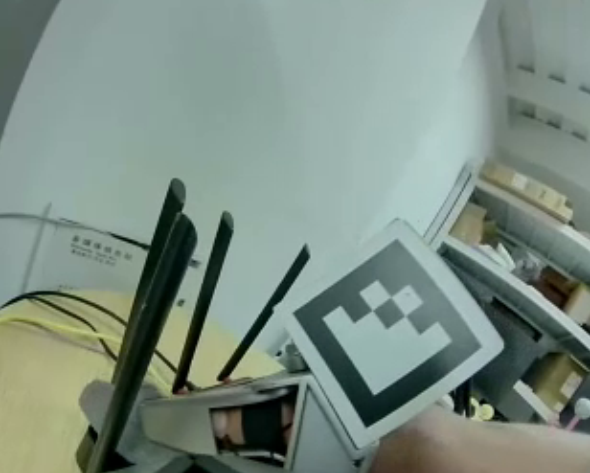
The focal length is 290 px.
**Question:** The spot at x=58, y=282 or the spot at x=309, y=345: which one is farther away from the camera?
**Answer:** The spot at x=58, y=282

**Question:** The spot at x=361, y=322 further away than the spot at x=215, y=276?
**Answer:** No

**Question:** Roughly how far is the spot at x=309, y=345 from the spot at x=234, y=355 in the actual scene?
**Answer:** 260 mm

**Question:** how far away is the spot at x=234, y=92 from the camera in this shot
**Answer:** 490 mm

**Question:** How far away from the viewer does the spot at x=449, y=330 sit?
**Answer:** 99 mm

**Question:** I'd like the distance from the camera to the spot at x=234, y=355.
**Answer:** 329 mm

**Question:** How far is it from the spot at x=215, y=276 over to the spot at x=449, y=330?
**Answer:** 168 mm

